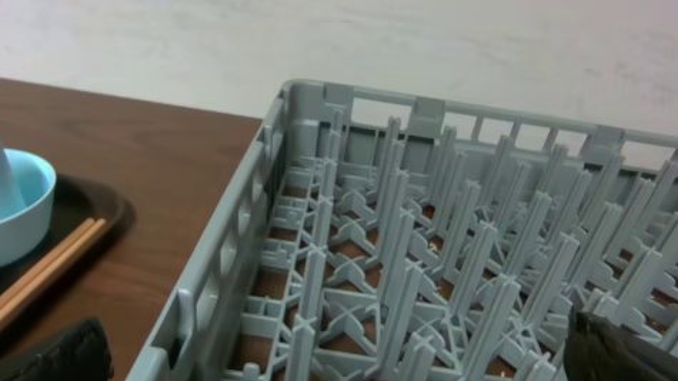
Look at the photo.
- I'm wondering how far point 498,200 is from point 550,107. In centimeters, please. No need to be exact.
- Close to 18 centimeters.
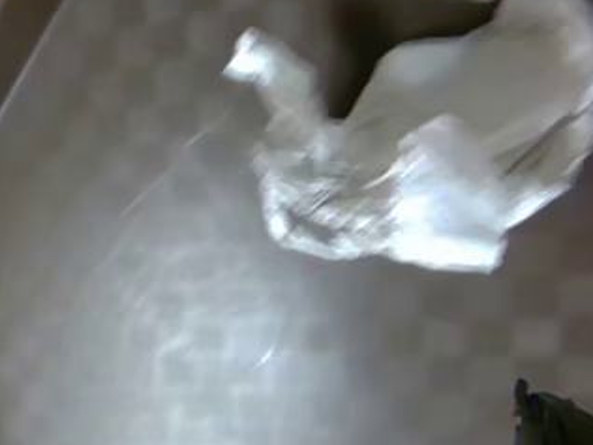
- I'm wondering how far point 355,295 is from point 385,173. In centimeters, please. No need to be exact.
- Close to 6 centimeters.
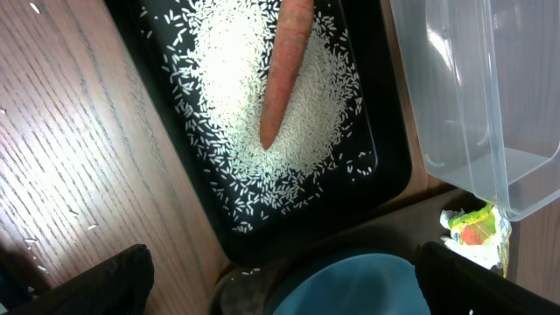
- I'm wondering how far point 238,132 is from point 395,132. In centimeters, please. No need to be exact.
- Close to 15 centimeters.
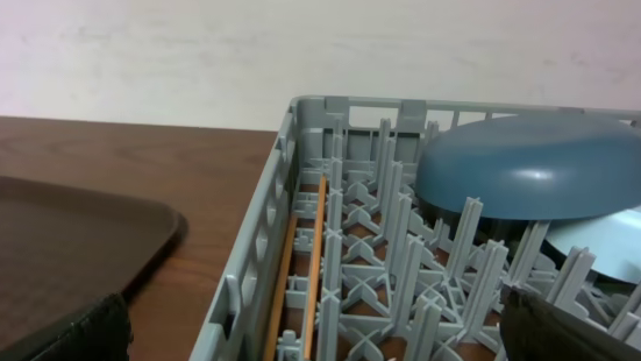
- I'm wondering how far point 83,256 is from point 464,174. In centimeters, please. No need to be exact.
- Close to 36 centimeters.
